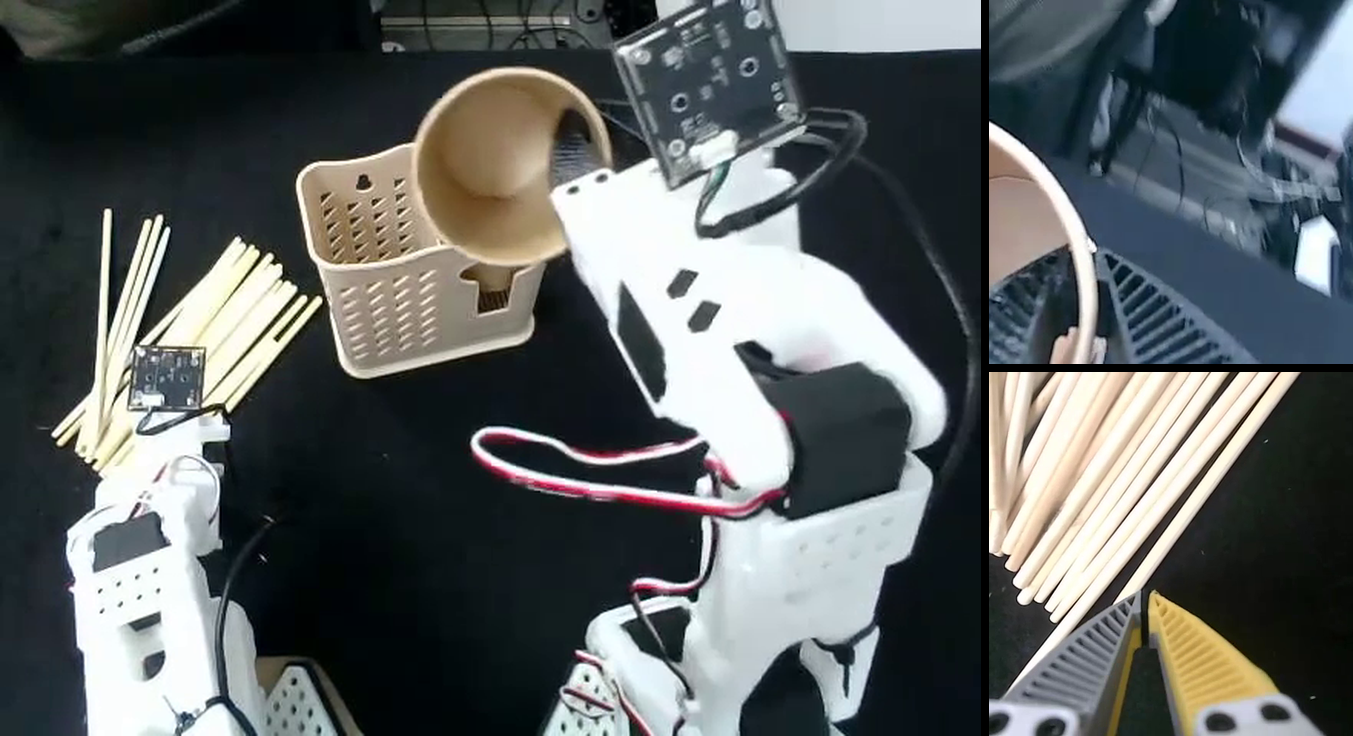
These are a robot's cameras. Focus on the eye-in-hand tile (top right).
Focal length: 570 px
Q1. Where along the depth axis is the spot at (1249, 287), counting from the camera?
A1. 53.8 cm, roughly.

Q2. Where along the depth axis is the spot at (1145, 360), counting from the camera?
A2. 9.7 cm, roughly.

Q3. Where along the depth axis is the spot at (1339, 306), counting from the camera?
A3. 56.0 cm, roughly.

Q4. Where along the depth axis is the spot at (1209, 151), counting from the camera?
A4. 166.5 cm, roughly.

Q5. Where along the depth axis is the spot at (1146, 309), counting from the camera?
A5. 10.8 cm, roughly.

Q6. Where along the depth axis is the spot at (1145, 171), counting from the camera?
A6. 153.7 cm, roughly.

